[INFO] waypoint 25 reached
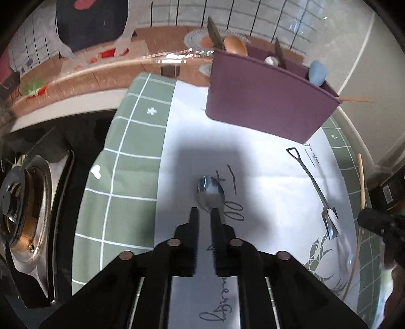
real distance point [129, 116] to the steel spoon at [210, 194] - 14.1 cm
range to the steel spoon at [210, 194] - 15.5 cm
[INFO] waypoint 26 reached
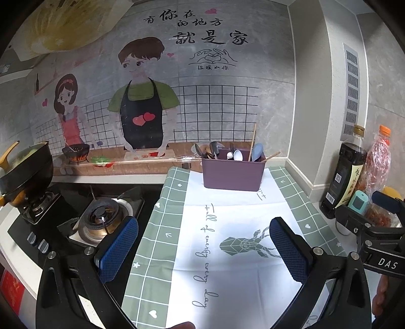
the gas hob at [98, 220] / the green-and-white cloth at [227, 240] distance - 32.1 cm
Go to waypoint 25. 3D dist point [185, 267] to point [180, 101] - 21.9 cm
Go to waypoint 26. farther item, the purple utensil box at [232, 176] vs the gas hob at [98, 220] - the purple utensil box
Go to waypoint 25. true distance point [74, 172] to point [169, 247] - 15.9 cm
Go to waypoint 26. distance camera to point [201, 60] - 39.7 cm
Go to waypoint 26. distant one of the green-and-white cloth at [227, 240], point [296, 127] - point [296, 127]
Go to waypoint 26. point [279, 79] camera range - 41.4 cm
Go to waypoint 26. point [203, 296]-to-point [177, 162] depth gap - 35.4 cm
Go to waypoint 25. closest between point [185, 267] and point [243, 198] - point [185, 267]
